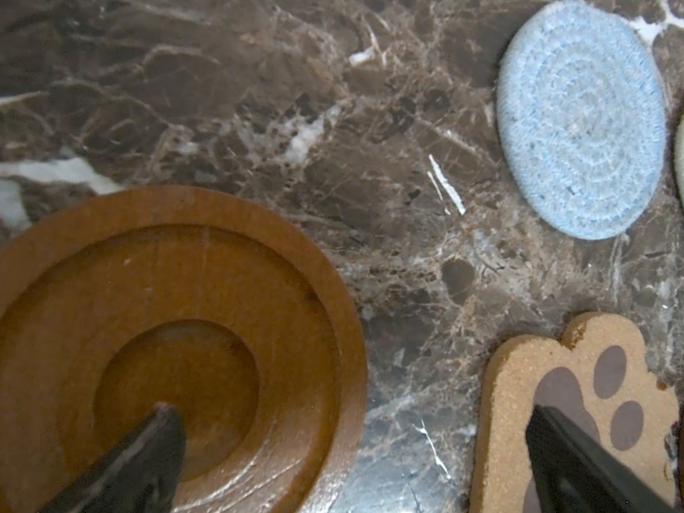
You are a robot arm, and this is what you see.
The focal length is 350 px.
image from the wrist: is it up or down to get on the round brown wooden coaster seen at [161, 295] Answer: up
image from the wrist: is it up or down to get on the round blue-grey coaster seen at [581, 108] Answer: up
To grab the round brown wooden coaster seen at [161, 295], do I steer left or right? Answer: left
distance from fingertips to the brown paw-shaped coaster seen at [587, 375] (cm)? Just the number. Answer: 11.8
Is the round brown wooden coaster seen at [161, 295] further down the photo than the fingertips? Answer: no
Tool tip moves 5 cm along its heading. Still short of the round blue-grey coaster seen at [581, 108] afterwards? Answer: yes
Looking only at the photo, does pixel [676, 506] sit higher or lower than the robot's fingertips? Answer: lower
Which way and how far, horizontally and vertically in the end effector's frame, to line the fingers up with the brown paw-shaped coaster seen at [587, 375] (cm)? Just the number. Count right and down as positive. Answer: 10.2, 3.4
